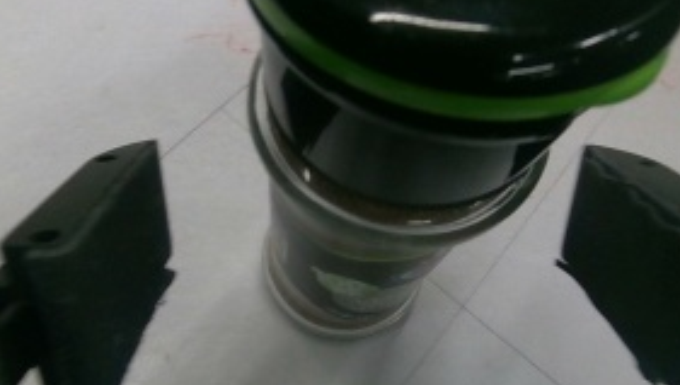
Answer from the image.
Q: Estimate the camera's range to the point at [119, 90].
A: Approximately 16 cm.
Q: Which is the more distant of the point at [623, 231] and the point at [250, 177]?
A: The point at [250, 177].
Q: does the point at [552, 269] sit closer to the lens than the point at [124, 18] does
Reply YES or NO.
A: YES.
